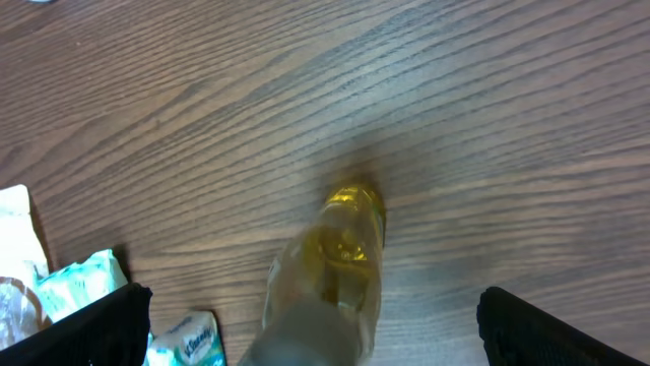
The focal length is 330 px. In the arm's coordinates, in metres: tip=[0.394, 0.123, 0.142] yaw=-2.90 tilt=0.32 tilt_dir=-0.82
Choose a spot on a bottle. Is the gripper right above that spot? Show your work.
Bottle: pixel (323, 296)
Where the gripper would land: (321, 302)
Offset right in the picture ≈ 0.000 m
Offset up in the picture ≈ 0.000 m
Picture right, in the arm's axes = (cos(yaw), sin(yaw)) = (cos(-2.90), sin(-2.90)) = (-0.971, -0.239)
Picture up, in the arm's axes = (-sin(yaw), cos(yaw)) = (0.239, -0.971)
Move = offset right · picture right + offset up · picture up = 0.000 · (-0.971, -0.239) + 0.000 · (0.239, -0.971) = (0.000, 0.000) m
Goal = tip + move = (0.394, 0.123) + (0.000, 0.000) = (0.394, 0.123) m
Distance to move = √(0.000² + 0.000²) = 0.000 m
Lined up (within 0.02 m)? 0.000 < 0.02, so yes
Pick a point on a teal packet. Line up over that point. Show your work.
Teal packet: pixel (188, 346)
Where the gripper would land: (321, 302)
Offset right in the picture ≈ -0.115 m
Offset up in the picture ≈ -0.104 m
Picture right, in the arm's axes = (cos(yaw), sin(yaw)) = (cos(-2.90), sin(-2.90)) = (-0.971, -0.239)
Picture up, in the arm's axes = (-sin(yaw), cos(yaw)) = (0.239, -0.971)
Move = offset right · picture right + offset up · picture up = -0.115 · (-0.971, -0.239) + (-0.104) · (0.239, -0.971) = (0.087, 0.128) m
Goal = tip + move = (0.394, 0.123) + (0.087, 0.128) = (0.481, 0.251) m
Distance to move = √(0.087² + 0.128²) = 0.155 m
Lined up to begin with (within 0.02 m)? 0.155 ≥ 0.02, so no
